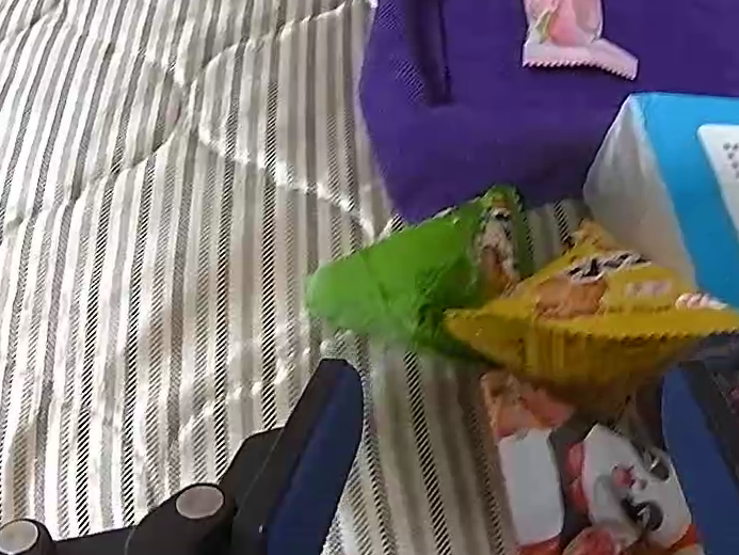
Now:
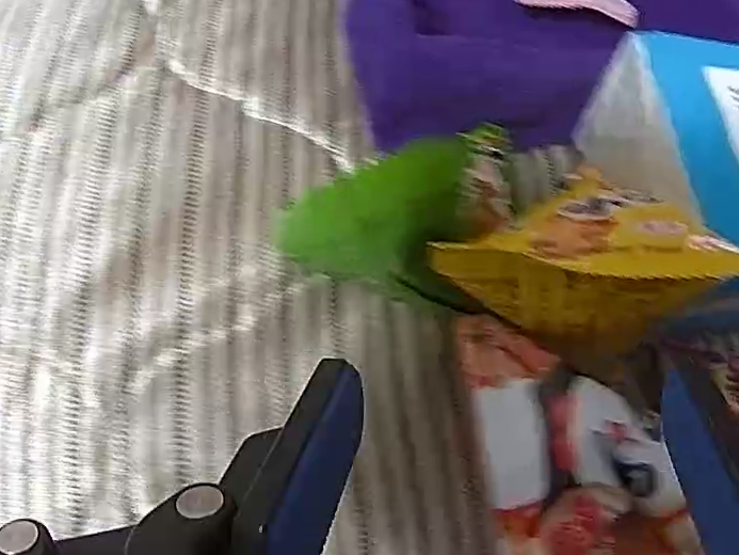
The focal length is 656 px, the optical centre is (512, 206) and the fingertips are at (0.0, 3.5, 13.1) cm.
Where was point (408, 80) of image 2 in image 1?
[422, 148]
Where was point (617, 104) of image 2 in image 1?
[617, 165]
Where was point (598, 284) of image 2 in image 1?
[594, 343]
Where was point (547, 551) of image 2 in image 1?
out of view
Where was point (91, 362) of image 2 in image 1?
[140, 415]
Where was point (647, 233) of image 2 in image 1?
[637, 294]
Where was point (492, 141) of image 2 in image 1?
[500, 203]
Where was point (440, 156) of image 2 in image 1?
[452, 223]
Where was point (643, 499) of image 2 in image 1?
[651, 531]
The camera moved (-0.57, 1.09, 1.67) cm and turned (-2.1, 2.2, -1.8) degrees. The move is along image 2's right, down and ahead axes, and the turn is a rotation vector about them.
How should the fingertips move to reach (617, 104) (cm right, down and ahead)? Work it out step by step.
In image 1: (617, 165)
Lens distortion: small
Corrected for the turn = (617, 165) rotated by (2.1, -2.2, 1.8) degrees = (593, 144)
Shift in y = 144 - 104 = 40 px
Pixels from centre = 144 - 206 = -62 px
Depth = (focal length * move down - pixels from centre * move ahead) / shift = (656 * 1.09 - (-62) * 1.67) / 40 = (715.04 - (-103.54)) / 40 = 818.58 / 40 = 20.5 cm
Right of the camera: about 3.4 cm
Down from the camera: about -3.3 cm
Offset = (right, down, depth) - fingertips = (3.4, -3.3, 20.5) - (0.0, 3.5, 13.1) = (3.4, -6.8, 7.4) cm
Would closing now pinch that exact spot? no
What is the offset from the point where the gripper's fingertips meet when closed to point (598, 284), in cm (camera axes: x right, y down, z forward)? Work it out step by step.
In image 1: (594, 343)
Lens distortion: small
Corrected for the turn = (594, 343) rotated by (2.1, -2.2, 1.8) degrees = (564, 320)
Shift in y = 320 - 284 = 36 px
Pixels from centre = 320 - 206 = 114 px
Depth = (focal length * move down - pixels from centre * move ahead) / shift = (656 * 1.09 - 114 * 1.67) / 36 = (715.04 - 190.38) / 36 = 524.66 / 36 = 14.6 cm
Right of the camera = (x - centre x) * depth / focal length = (598 - 512) * 14.6 / 656 = 1.9 cm
Down from the camera = (y - centre y) * depth / focal length = (284 - 206) * 14.6 / 656 = 1.7 cm
Offset = (right, down, depth) - fingertips = (1.9, 1.7, 14.6) - (0.0, 3.5, 13.1) = (1.9, -1.8, 1.5) cm
Would closing now pinch that exact spot? no
